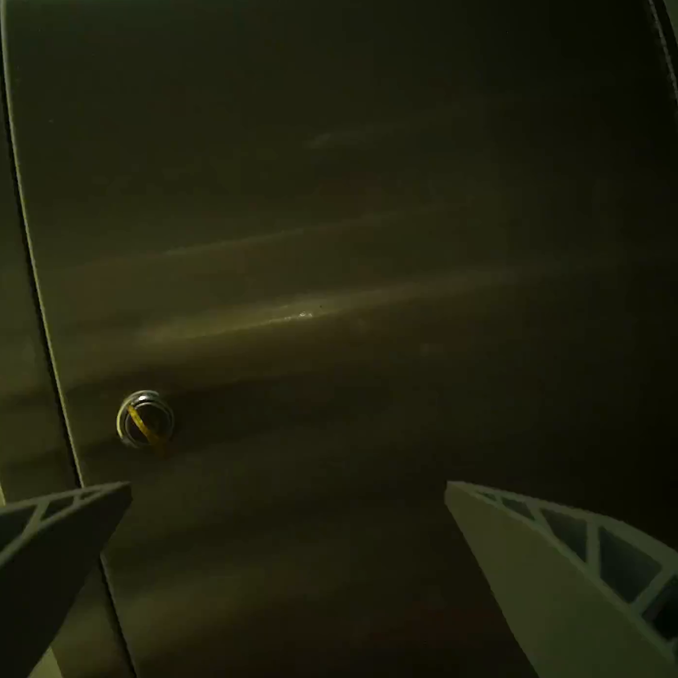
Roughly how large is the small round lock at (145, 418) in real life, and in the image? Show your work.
True size: about 2.1 cm
Edge pixels: (145, 390), (145, 449)
Size in pixels = 449 - 390 = 59 px
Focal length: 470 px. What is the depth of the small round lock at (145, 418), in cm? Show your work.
Distance from the camera = focal length * true size / size in pixels = 470 * 2.1 / 59 = 16.7 cm
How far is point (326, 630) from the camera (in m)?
0.195
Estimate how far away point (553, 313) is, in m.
0.229
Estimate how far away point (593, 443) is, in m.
0.247
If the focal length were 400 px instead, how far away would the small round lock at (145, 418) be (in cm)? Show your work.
Distance from the camera = focal length * true size / size in pixels = 400 * 2.1 / 59 = 14.2 cm
